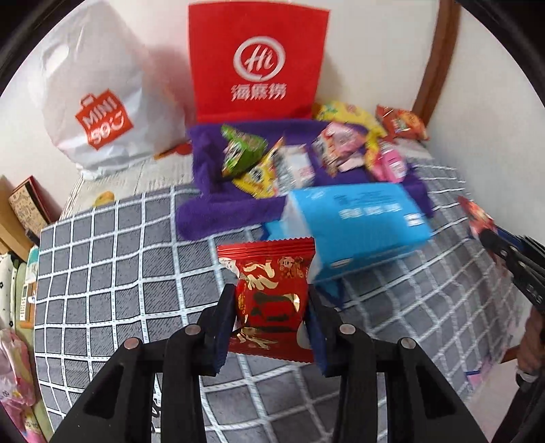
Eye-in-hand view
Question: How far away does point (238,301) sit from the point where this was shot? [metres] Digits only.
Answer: 0.099

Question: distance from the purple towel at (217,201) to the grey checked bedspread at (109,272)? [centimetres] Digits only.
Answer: 15.8

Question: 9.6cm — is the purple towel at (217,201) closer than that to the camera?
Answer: No.

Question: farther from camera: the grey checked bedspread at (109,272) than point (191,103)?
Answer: No.

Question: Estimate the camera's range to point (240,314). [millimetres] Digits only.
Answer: 96

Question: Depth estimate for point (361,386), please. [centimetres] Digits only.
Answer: 4.6

